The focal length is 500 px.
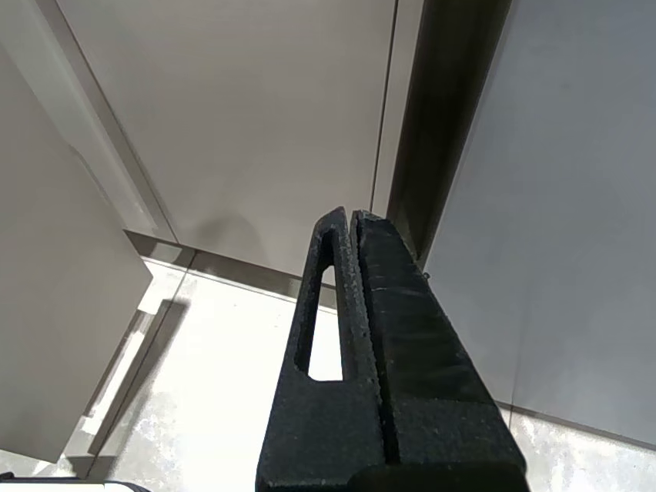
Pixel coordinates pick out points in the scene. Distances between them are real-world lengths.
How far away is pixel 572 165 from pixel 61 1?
1.496 ft

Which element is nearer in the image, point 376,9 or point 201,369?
point 376,9

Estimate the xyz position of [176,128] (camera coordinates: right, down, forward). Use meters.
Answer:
(-0.172, -0.133, 0.556)

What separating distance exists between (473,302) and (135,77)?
0.42 m

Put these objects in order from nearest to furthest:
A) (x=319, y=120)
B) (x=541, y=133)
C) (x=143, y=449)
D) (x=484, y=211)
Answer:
(x=541, y=133) → (x=484, y=211) → (x=319, y=120) → (x=143, y=449)

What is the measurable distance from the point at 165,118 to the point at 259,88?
0.14m

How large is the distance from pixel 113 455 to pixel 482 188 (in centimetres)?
72.7

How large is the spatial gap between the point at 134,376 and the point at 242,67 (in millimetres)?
601

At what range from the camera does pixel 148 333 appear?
0.86 meters

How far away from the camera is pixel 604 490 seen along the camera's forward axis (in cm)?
72.0

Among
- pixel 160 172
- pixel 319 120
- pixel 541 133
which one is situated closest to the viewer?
pixel 541 133

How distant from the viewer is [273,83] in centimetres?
45.6

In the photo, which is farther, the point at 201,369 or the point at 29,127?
the point at 201,369

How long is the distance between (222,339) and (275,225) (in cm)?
29.3

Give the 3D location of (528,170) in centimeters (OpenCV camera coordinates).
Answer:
(13.6, -5.1, 33.9)

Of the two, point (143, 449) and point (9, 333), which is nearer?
point (9, 333)

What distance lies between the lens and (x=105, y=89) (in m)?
0.54

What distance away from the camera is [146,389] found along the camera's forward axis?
2.713 feet

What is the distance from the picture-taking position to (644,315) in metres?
0.43

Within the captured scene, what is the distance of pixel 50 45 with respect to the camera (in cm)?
50.1

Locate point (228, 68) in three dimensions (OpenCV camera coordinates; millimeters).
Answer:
(-93, -165, 455)

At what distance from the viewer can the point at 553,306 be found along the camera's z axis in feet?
1.53

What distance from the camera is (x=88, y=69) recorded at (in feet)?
1.69
